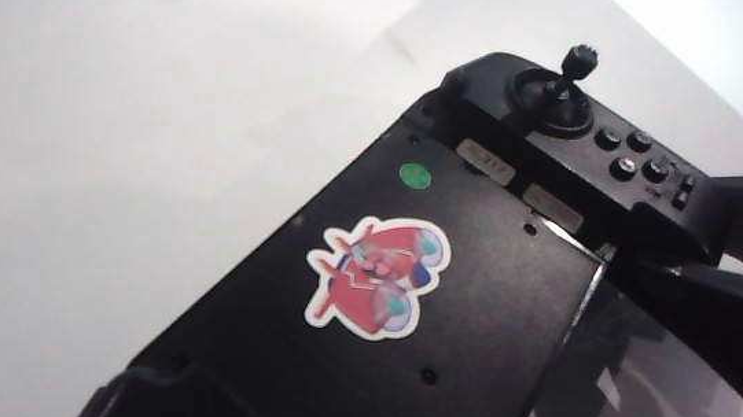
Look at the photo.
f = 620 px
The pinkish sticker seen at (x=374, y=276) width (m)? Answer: Measured across, the pinkish sticker seen at (x=374, y=276) comes to 0.036 m.
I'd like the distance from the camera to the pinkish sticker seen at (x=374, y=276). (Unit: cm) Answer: The pinkish sticker seen at (x=374, y=276) appears at a camera distance of 17.5 cm.
